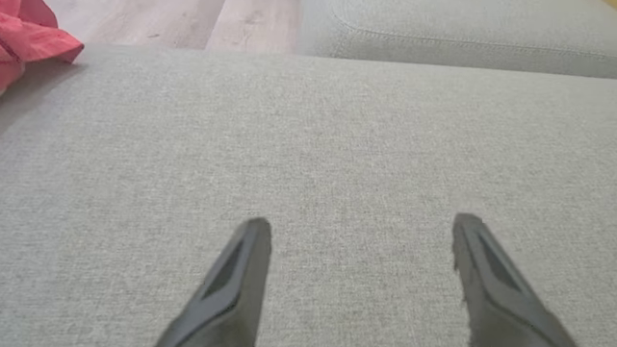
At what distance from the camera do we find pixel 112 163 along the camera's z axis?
11.10 inches

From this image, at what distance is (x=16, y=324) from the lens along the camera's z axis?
0.20m

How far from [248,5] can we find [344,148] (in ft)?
5.02

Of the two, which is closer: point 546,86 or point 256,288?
point 256,288

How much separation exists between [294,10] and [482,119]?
58.27 inches

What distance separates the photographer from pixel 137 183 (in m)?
0.27

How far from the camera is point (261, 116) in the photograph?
331 mm

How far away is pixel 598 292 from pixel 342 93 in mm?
228

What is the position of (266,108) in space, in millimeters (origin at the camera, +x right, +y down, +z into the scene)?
(-29, -46, 341)

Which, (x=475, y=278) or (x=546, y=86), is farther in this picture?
(x=546, y=86)

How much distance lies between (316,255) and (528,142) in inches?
7.32

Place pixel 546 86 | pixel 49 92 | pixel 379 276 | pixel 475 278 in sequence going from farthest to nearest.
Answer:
pixel 546 86
pixel 49 92
pixel 379 276
pixel 475 278

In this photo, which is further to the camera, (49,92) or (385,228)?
(49,92)

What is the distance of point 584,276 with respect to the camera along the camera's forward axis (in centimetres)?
22.3

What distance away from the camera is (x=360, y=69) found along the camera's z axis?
1.365 feet

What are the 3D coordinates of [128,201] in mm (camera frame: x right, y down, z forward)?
(-93, 15, 256)

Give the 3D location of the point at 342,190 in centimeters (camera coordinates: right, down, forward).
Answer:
(1.9, 1.0, 26.7)

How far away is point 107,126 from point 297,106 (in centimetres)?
12.5

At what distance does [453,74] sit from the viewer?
41.9 cm

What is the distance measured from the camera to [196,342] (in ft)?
0.24

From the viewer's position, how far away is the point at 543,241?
0.24m

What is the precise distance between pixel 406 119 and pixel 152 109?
17.7 centimetres

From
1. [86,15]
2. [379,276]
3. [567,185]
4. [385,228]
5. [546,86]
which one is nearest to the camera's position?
[379,276]
